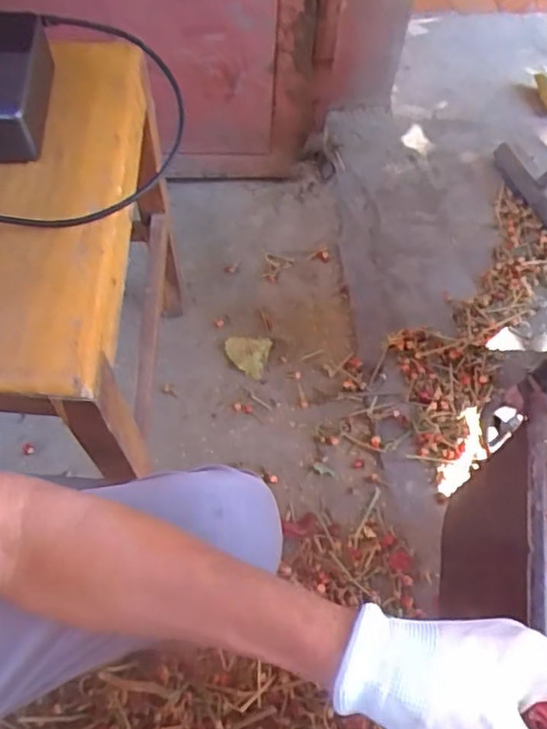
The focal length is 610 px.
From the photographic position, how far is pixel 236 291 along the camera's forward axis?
0.966m

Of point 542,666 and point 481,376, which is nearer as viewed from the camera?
point 542,666

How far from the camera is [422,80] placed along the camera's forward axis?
3.563 feet

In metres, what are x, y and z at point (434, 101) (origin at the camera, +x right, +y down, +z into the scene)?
(0.280, -0.458, 1.067)

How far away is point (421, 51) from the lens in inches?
42.57

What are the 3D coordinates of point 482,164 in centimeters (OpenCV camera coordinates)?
(34.6, -33.0, 100.7)

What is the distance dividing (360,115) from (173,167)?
1.092 ft

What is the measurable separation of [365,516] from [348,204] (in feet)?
1.662

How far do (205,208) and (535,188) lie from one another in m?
0.537

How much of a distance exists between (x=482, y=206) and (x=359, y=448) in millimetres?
447

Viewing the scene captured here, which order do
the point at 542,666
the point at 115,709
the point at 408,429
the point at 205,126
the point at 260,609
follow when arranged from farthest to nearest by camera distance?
the point at 205,126 → the point at 408,429 → the point at 115,709 → the point at 260,609 → the point at 542,666

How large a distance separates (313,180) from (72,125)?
1.846ft

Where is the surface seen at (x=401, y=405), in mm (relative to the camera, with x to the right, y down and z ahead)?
(179, 58, 844)

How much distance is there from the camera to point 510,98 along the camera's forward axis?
3.469 ft

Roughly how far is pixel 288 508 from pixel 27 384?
1.513ft

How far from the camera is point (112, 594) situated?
32.9 cm

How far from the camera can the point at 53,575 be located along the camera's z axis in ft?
1.108

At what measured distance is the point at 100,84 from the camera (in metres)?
0.557

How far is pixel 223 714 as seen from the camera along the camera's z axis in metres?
0.680

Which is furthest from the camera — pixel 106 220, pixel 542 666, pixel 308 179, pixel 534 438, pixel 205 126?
pixel 308 179

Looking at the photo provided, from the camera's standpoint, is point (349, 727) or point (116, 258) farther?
point (349, 727)

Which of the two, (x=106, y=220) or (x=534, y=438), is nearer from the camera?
(x=534, y=438)

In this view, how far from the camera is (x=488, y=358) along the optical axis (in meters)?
0.865
